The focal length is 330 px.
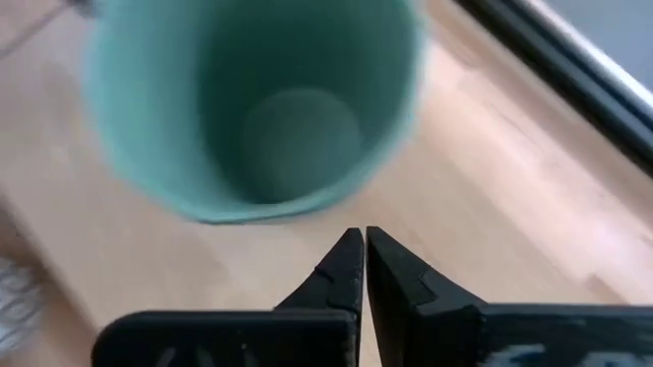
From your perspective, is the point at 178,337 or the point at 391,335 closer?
the point at 178,337

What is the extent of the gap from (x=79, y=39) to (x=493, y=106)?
269 mm

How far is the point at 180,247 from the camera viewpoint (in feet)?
0.581

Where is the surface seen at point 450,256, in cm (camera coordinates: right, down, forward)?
(6.0, 3.6, 16.9)

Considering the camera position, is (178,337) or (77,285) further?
(77,285)

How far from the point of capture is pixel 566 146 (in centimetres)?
21.9

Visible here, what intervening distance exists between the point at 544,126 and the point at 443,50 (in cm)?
8.6

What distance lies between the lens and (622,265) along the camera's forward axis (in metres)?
0.204

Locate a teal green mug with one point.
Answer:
(255, 112)

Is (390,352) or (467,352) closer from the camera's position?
(467,352)

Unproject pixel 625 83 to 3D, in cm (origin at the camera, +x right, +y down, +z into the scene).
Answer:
(18.7, -6.5, 20.9)

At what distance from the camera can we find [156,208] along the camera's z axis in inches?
7.14

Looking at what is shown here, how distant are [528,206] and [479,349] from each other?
20.6 cm

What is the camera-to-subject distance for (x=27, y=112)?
0.195 metres

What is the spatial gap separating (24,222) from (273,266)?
0.473ft

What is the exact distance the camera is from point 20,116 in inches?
7.66

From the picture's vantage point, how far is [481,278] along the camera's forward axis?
0.548 feet

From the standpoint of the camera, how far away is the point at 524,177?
21.6cm
